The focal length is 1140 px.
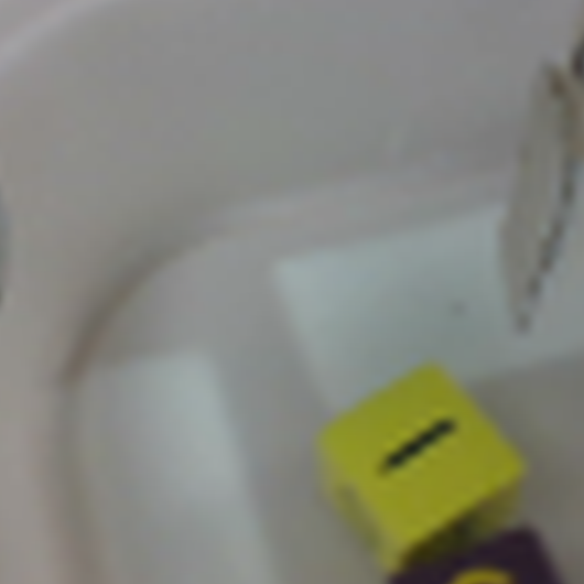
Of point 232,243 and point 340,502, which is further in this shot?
point 232,243

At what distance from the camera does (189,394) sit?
1.163ft

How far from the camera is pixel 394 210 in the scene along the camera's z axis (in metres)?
0.381

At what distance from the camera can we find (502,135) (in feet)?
1.236

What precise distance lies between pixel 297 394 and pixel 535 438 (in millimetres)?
73

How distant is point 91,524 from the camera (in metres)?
0.328

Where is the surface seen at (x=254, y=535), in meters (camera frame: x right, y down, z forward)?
(-0.011, 0.071, 0.336)

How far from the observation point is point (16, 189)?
0.999 ft

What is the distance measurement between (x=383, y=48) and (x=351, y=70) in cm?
1.1

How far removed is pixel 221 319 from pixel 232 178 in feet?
0.149

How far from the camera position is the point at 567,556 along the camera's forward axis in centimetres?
33.0

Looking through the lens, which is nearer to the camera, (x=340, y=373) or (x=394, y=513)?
(x=394, y=513)

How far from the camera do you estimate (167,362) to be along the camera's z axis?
14.11 inches

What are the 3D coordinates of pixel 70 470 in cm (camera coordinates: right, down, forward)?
(-6.4, 5.2, 33.1)

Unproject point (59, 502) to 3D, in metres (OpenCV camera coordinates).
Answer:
(-0.064, 0.058, 0.316)

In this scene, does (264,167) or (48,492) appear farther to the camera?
(264,167)

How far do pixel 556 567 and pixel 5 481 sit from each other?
0.510ft

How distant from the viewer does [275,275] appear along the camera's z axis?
372 mm

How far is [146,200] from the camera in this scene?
34.6 centimetres

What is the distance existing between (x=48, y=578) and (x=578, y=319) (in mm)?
181

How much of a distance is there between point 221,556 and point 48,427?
0.063m
